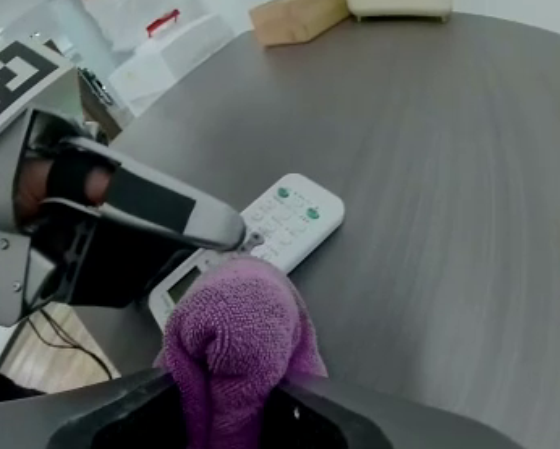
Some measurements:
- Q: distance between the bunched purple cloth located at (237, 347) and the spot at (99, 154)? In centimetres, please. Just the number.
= 10.4
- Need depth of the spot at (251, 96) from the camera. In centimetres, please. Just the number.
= 32.2
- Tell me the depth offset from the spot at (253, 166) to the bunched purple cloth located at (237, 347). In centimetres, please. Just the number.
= -14.9
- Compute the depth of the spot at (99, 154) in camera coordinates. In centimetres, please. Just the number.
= 9.2
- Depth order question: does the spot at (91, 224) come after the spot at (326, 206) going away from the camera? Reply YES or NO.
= NO
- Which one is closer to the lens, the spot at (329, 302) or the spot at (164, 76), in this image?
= spot at (329, 302)
